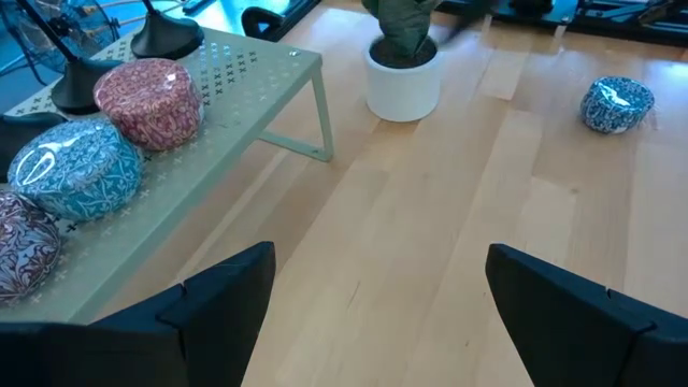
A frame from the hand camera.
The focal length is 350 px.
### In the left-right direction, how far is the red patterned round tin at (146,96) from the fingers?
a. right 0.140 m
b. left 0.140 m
b

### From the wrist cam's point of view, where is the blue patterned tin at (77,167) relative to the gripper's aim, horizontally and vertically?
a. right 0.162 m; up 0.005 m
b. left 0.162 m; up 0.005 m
b

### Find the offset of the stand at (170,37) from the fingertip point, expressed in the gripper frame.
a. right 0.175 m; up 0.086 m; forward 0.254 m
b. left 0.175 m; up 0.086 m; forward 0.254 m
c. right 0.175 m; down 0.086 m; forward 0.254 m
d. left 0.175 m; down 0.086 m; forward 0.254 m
b

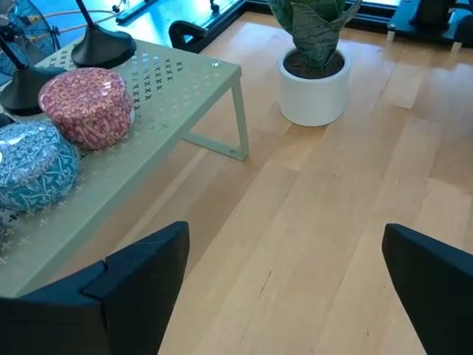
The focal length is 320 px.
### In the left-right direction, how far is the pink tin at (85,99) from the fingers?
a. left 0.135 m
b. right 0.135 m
a

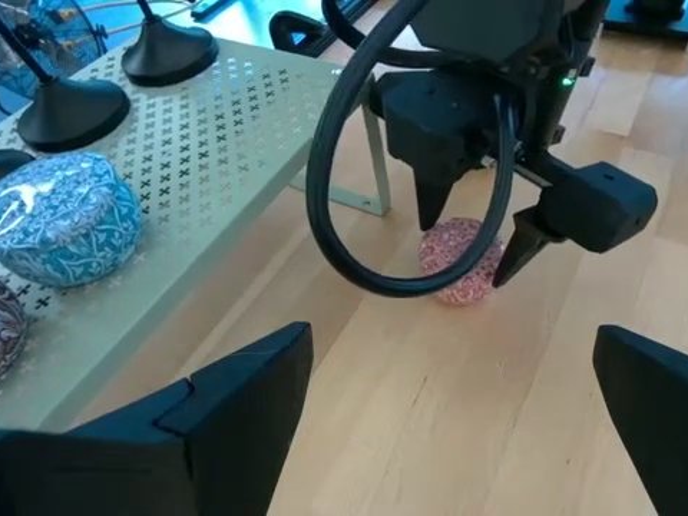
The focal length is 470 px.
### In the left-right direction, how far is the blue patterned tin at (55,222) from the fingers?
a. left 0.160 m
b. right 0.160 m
a

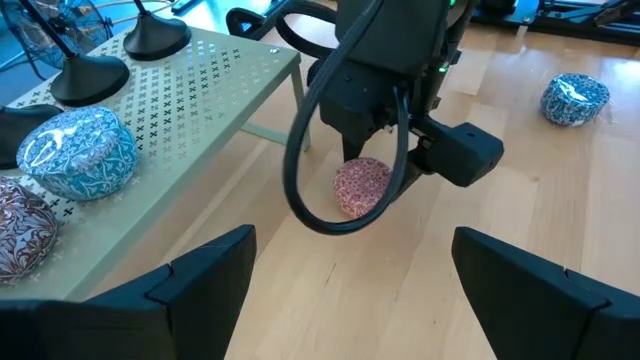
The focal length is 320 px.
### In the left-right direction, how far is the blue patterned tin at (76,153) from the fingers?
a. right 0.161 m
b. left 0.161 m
b

